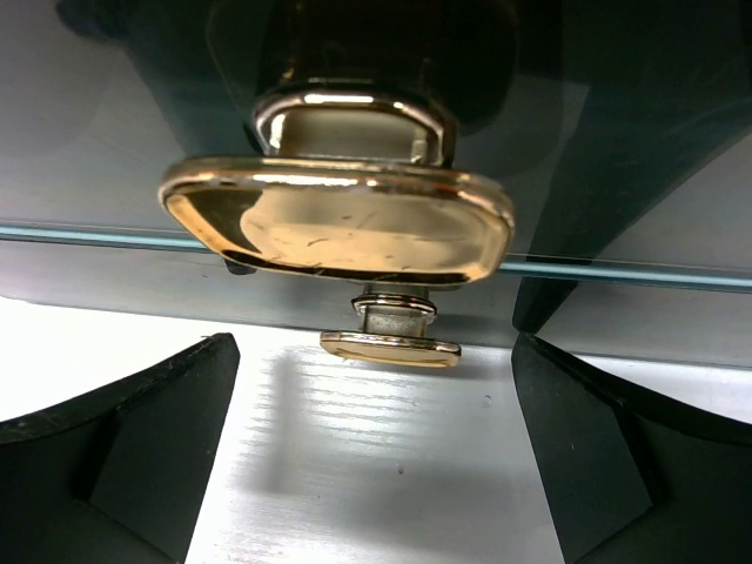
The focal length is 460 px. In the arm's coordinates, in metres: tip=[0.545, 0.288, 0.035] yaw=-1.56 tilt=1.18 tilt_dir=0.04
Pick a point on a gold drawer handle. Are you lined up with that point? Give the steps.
Gold drawer handle: at (336, 225)
Going straight down, the gripper lands at: (371, 345)
Gap right in the picture ≈ 0.006 m (measured in the arm's xy plane; from this camera angle, the point appears left of the landing spot)
Gap up in the picture ≈ -0.004 m
Picture right, in the arm's axes = (cos(yaw), sin(yaw)) = (cos(-1.56), sin(-1.56)) = (0.011, -1.000)
Picture up, in the arm's axes = (-sin(yaw), cos(yaw)) = (1.000, 0.011)
Move = gap right × picture right + gap up × picture up = 0.006 × (0.011, -1.000) + (-0.004) × (1.000, 0.011) = (-0.004, -0.006) m
Goal = tip + move = (0.545, 0.288) + (-0.004, -0.006) = (0.541, 0.282) m
Length of the move = √((-0.004)² + (-0.006)²) = 0.007 m
Lined up (within 0.02 m)? 0.007 < 0.02, so yes
